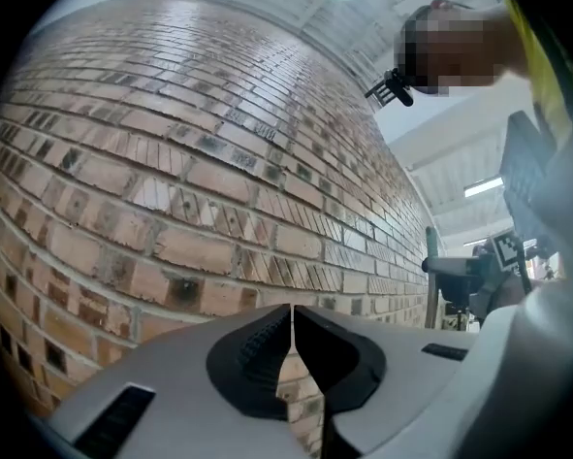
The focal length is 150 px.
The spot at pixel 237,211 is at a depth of 24.1 cm.
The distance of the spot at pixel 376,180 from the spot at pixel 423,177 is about 176.3 cm.
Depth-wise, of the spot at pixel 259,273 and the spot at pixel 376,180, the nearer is the spot at pixel 259,273.
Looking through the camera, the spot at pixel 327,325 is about 7.2 cm away.
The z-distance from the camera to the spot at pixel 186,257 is 18.5 cm.
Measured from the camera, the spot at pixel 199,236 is 20.1 cm away.
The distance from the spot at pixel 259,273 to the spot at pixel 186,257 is 11.3 cm.
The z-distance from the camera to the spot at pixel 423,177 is 149.6 cm.
